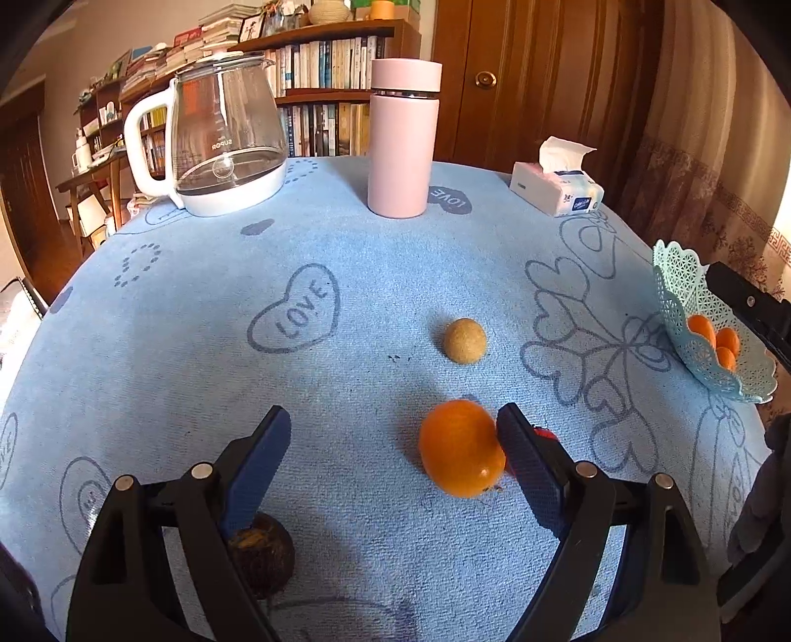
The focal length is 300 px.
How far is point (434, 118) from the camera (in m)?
0.231
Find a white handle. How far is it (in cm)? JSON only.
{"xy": [149, 185], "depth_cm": 25.4}
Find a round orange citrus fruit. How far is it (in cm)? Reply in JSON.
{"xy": [462, 456], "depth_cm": 11.1}
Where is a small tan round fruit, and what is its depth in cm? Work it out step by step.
Pixel: (465, 337)
Endpoints: (465, 318), (465, 364)
Span in the image = 364 - 318 = 46 px
Real span ≈ 2.6 cm
Depth = focal length · real span / span in the image = 300 · 2.6 / 46 = 17.0 cm
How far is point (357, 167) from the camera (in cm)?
38.9
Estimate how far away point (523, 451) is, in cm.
8.7
